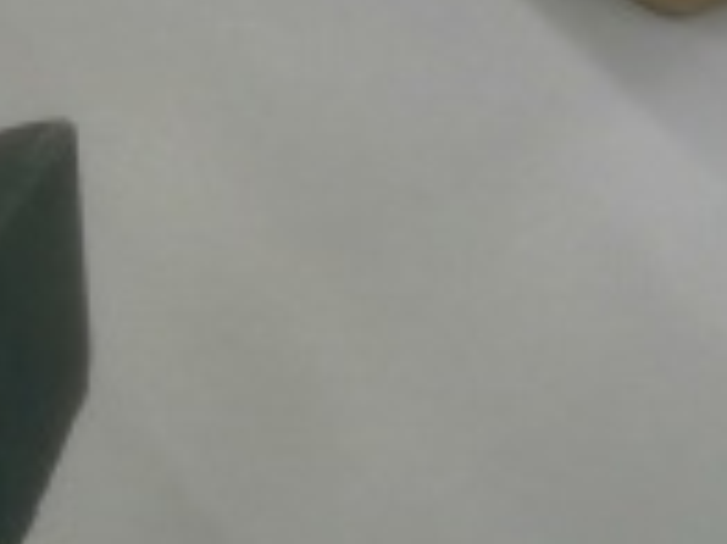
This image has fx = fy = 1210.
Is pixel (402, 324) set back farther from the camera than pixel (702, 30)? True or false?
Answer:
False.
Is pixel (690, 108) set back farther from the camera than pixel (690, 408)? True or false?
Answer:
True.
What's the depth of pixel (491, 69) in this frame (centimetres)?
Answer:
~23.9 centimetres.
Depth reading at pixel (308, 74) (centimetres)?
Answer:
~22.7 centimetres.
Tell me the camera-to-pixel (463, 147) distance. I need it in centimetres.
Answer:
~22.6 centimetres.
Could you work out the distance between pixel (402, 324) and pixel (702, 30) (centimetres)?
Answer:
~10.8 centimetres.
